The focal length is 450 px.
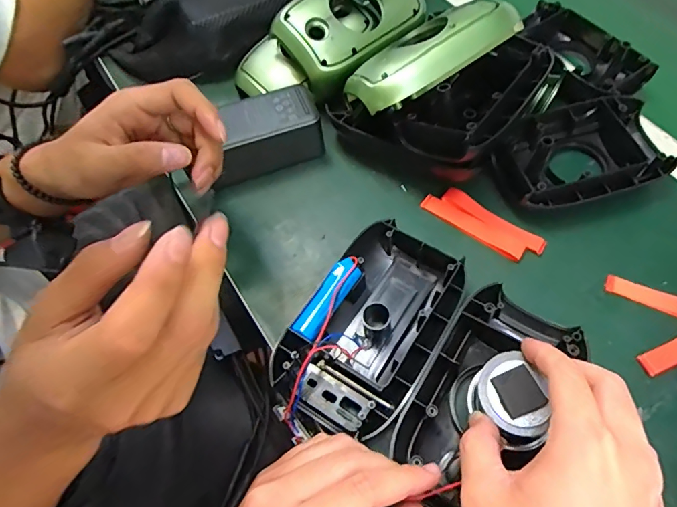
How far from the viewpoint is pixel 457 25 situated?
0.366 metres

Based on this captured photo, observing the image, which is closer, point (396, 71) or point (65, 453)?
point (65, 453)

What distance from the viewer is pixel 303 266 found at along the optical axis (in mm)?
404

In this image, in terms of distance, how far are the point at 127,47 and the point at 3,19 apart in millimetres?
114

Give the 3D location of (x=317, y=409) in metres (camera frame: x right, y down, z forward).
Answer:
(-0.013, 0.108, 0.320)

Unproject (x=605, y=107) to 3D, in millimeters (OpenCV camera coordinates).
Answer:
(257, -141, 410)

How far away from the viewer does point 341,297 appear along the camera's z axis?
339 millimetres

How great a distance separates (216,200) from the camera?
16.95 inches

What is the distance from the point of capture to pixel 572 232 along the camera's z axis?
1.272 ft

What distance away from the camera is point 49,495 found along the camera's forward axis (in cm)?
27.2

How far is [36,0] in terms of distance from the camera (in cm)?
54.0

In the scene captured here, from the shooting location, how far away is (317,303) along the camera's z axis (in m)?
0.337

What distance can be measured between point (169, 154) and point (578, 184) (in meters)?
0.328

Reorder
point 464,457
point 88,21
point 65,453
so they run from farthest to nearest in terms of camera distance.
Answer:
point 88,21
point 65,453
point 464,457

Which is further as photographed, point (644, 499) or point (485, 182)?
point (485, 182)

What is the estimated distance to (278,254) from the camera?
40.8 centimetres

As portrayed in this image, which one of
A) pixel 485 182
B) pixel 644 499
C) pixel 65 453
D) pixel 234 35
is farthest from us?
pixel 234 35

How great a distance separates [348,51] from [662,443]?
0.416 metres

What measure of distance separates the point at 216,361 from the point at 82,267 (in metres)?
0.337

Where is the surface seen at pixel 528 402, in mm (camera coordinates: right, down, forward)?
(110, 86, 254)

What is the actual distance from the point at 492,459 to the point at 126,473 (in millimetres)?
387

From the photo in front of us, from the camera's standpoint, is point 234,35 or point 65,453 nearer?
point 65,453

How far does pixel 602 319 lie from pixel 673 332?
5.5 cm
